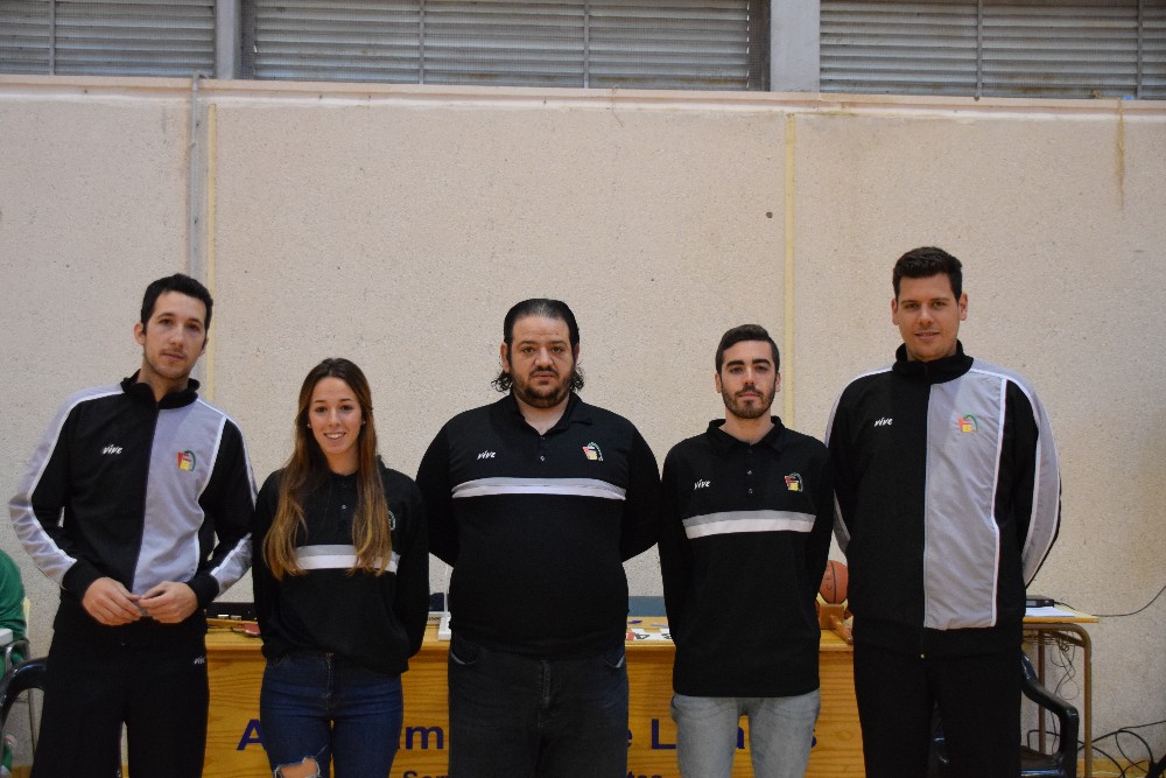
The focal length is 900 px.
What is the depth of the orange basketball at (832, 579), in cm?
366.2
